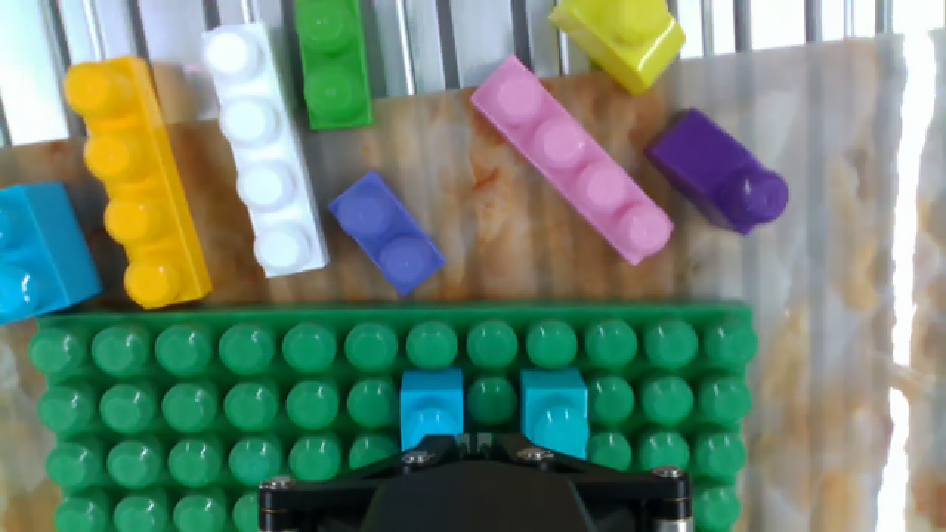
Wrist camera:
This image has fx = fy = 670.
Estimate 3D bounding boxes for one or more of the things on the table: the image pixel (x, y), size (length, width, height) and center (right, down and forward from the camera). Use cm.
yellow lego brick: [127, 148], [12.3, 3.3, 3.9], [-16.8, -4.1, 34.7] cm
pink lego brick: [510, 98], [12.2, 3.2, 4.1], [5.2, -5.5, 35.5] cm
white lego brick: [272, 175], [12.3, 3.2, 4.0], [-10.4, -5.8, 34.7] cm
dark purple lego brick: [368, 210], [6.1, 3.1, 4.0], [-4.5, -1.8, 35.7] cm
dark purple lego brick: [708, 166], [6.1, 3.6, 5.8], [12.5, -5.0, 35.2] cm

